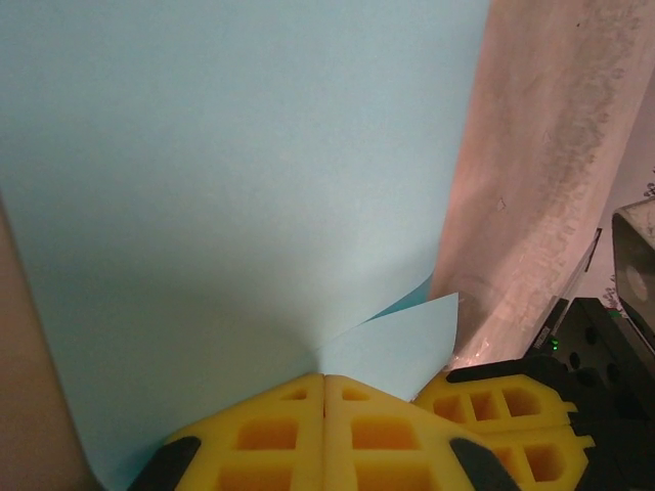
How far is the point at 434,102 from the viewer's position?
0.316 feet

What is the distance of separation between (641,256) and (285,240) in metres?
0.094

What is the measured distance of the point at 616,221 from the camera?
0.355 feet

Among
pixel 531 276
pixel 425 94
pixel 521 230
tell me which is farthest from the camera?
pixel 531 276

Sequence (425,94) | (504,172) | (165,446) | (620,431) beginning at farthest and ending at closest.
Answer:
(504,172) > (620,431) > (425,94) > (165,446)

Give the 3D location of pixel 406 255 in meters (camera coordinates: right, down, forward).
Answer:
(0.024, 0.002, 0.111)

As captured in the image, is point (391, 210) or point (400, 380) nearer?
point (391, 210)

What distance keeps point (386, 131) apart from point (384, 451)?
0.198ft

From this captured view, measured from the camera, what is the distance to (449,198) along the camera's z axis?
0.403 ft

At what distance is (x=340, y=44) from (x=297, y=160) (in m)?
0.020

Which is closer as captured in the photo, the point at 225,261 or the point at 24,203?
the point at 24,203

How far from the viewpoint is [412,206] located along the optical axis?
0.343 feet

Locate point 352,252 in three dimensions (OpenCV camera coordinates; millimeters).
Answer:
(7, 1, 89)

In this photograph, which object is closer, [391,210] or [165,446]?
[165,446]

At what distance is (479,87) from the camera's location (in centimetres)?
11.4

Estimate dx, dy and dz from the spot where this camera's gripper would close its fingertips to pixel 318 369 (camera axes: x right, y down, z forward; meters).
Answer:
(-0.001, -0.006, 0.000)

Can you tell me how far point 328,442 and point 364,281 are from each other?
4.2 centimetres

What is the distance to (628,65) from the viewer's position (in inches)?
12.43

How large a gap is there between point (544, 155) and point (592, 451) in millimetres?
139

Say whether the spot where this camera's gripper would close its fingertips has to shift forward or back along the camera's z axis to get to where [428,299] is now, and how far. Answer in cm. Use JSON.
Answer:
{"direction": "forward", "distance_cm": 4.1}

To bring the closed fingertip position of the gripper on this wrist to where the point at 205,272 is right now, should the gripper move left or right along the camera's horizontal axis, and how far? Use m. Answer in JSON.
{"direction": "left", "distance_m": 0.018}

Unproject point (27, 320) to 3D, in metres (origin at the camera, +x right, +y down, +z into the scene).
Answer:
(-0.032, 0.008, 0.043)

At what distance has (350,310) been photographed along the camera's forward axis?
9.7 centimetres

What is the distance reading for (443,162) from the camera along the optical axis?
4.36 inches

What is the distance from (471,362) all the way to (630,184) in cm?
53.4

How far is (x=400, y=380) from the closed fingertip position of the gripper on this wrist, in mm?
50

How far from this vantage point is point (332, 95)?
68mm
